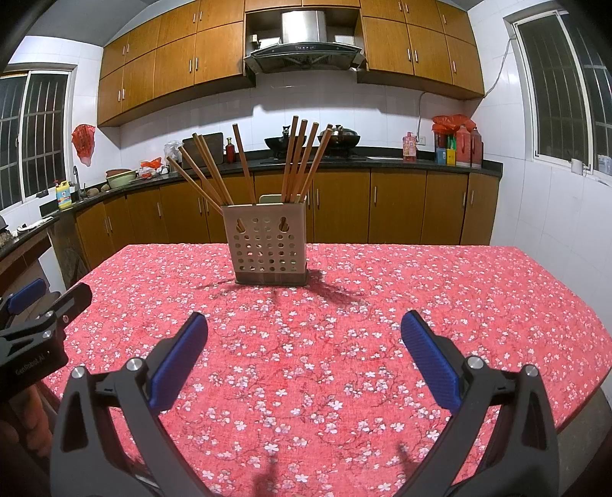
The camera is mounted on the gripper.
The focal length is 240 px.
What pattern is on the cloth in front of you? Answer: It has a pattern of small white flowers on branches.
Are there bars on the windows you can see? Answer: Yes, there are.
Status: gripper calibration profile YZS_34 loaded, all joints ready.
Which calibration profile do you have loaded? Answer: The loaded calibration profile is YZS_34.
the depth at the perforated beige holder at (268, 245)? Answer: 37.4 centimetres
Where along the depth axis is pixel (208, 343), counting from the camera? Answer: 27.2 centimetres
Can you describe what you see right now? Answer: I see a kitchen with wooden cabinets and a range hood, and in front of me a table with a red floral cloth and a holder of chopsticks on it.
